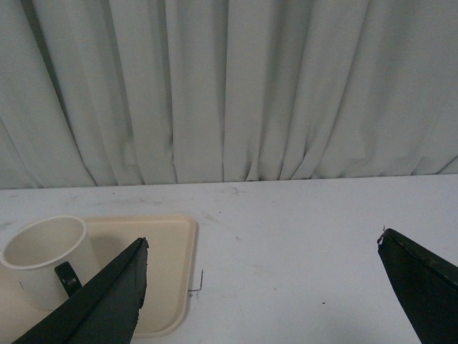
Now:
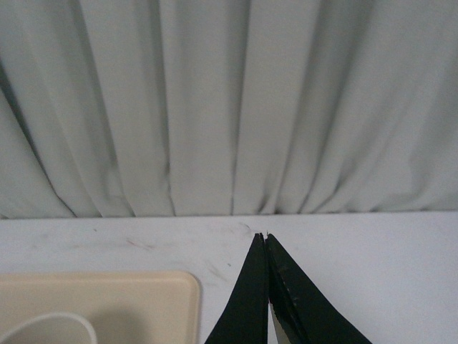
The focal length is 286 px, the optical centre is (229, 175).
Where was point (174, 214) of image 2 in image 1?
[177, 181]
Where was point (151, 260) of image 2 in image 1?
[159, 211]
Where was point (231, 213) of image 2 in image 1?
[223, 180]
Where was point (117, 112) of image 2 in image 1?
[134, 92]
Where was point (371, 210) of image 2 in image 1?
[337, 176]
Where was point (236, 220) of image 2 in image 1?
[227, 184]
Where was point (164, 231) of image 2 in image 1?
[168, 192]
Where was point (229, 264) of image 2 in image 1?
[220, 212]
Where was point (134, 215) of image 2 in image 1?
[144, 183]
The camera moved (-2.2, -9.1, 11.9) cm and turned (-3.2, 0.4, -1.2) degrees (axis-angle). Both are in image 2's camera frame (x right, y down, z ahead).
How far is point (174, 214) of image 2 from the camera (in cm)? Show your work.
In image 1: (177, 181)
Lens distortion: small
Without the rotation = (177, 181) rotated by (3.2, -0.4, 1.2) degrees = (175, 164)
Parallax in y = 164 - 214 = -50 px
Pixels from centre = 164 - 175 = -11 px
Depth = (focal length · move down - pixels from centre · move ahead) / parallax = (286 · (-9.1) - (-11) · 11.9) / (-50) = (-2602.6 - (-130.9)) / (-50) = -2471.7 / (-50) = 49.4 cm
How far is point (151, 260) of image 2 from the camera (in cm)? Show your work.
In image 1: (159, 211)
Lens distortion: small
Without the rotation = (159, 211) rotated by (3.2, -0.4, 1.2) degrees = (157, 193)
Parallax in y = 193 - 260 = -67 px
Pixels from centre = 193 - 175 = 18 px
Depth = (focal length · move down - pixels from centre · move ahead) / parallax = (286 · (-9.1) - 18 · 11.9) / (-67) = (-2602.6 - 214.2) / (-67) = -2816.8 / (-67) = 42.0 cm
